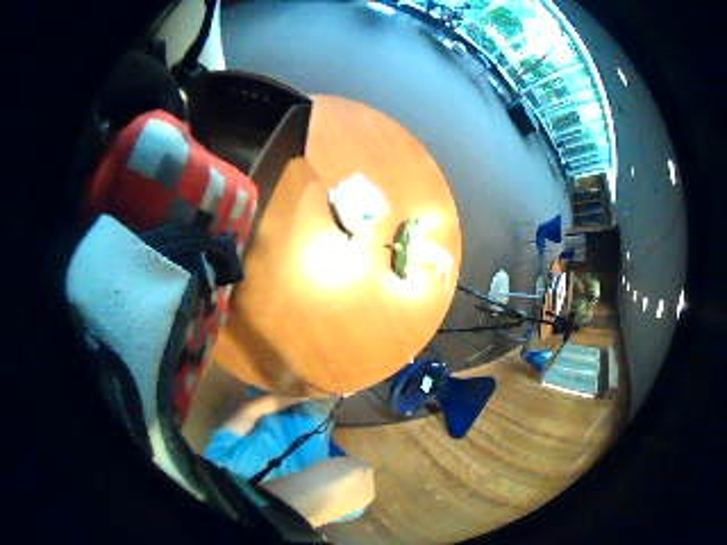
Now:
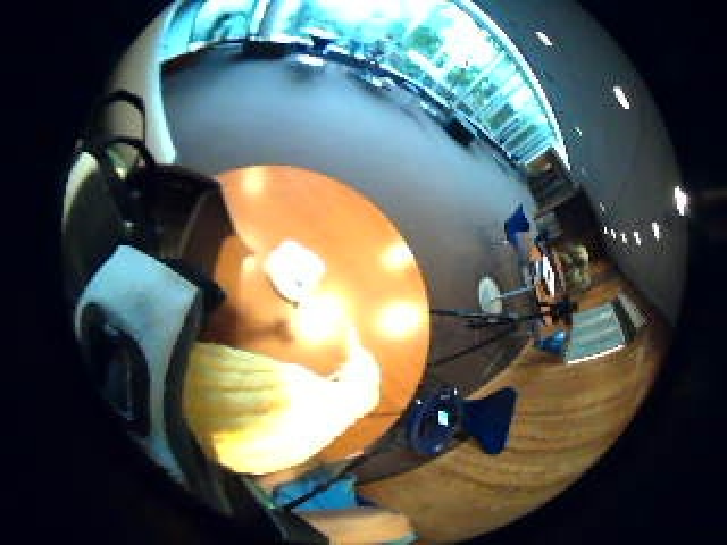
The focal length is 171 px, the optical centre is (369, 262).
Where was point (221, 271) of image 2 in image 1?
[281, 190]
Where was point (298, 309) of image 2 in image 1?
[351, 241]
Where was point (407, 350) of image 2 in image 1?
[430, 308]
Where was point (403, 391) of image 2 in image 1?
[416, 344]
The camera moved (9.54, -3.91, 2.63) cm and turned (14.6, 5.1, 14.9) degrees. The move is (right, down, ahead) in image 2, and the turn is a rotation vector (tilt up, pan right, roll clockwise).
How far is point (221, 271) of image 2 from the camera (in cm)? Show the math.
Same point in image 1: (281, 190)
Lens distortion: too large to triangulate
Depth: about 33.9 cm
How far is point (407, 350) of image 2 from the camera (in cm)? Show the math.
Same point in image 1: (430, 308)
Lens distortion: too large to triangulate
Depth: about 51.9 cm
